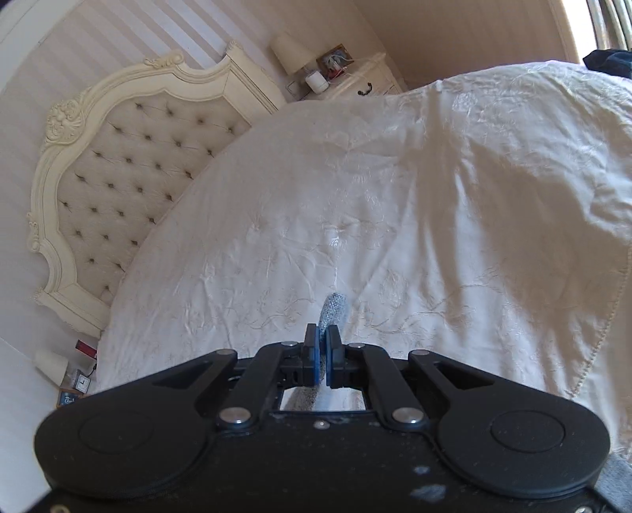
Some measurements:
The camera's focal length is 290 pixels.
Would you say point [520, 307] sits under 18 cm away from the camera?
nope

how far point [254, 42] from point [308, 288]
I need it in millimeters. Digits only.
1643

